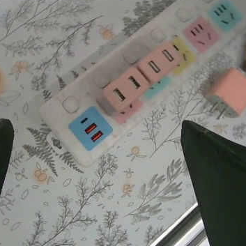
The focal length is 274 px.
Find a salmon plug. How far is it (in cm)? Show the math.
Pixel: (232, 93)
Opposite edges: (217, 111), (245, 76)
Size in pixels = sqrt((245 - 217)^2 + (111 - 76)^2) = 45 px
Actual size ≈ 5.1 cm
Depth = focal length * actual size / size in pixels = 274 * 5.1 / 45 = 31.1 cm
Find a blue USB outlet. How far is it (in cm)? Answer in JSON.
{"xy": [90, 129], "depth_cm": 27.8}
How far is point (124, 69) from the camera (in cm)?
29.4
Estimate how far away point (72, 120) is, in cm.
27.7
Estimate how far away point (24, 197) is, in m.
0.286
